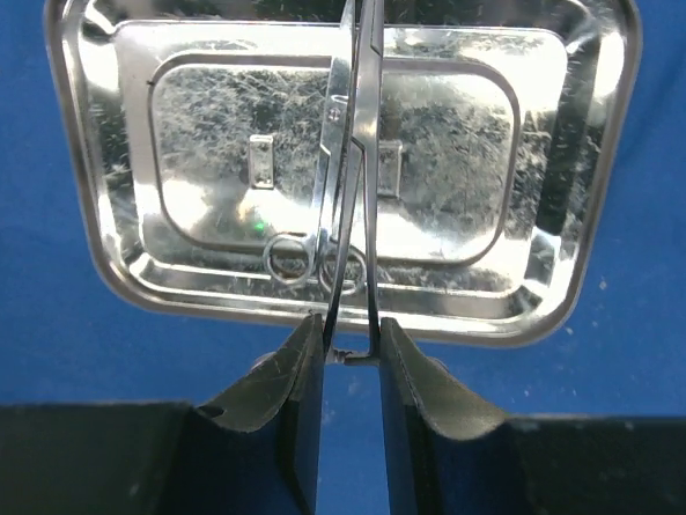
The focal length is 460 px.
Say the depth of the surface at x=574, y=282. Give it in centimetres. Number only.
21.2

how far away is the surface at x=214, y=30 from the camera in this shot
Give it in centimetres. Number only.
20.0

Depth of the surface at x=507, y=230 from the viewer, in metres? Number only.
0.209

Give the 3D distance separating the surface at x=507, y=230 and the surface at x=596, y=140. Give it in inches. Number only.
2.1

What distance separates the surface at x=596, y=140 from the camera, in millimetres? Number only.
188

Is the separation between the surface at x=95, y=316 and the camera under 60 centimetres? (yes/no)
yes

